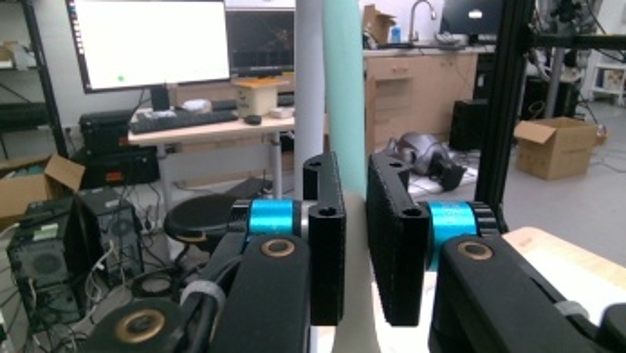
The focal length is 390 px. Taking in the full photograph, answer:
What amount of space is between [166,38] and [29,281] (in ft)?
3.46

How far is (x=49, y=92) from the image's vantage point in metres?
2.46

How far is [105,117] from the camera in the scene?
2562 mm

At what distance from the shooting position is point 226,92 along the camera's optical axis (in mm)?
2245

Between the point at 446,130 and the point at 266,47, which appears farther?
the point at 446,130

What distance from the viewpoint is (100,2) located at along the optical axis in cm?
146.0

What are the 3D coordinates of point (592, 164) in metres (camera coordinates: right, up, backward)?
(2.121, 0.090, -2.938)

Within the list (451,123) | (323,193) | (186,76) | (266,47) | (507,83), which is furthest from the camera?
(451,123)

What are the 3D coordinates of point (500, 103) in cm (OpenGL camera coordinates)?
(67.0, 26.2, -138.5)

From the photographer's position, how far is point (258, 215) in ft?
0.28

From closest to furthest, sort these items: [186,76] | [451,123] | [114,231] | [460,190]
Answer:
1. [114,231]
2. [186,76]
3. [460,190]
4. [451,123]

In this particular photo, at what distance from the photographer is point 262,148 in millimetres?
2139

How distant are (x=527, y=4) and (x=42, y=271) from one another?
183.8 cm

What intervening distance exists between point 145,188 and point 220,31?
1444 millimetres

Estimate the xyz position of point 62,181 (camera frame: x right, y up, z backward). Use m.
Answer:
(-1.444, -0.025, -2.232)

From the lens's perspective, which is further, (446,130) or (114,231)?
(446,130)

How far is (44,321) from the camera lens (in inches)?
55.65

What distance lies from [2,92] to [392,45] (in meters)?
2.79

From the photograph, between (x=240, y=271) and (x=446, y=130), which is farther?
(x=446, y=130)

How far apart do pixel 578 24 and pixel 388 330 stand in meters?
1.16

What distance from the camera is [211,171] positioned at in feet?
6.77

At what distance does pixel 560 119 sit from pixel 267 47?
2178 mm

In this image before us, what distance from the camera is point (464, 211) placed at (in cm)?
8.3
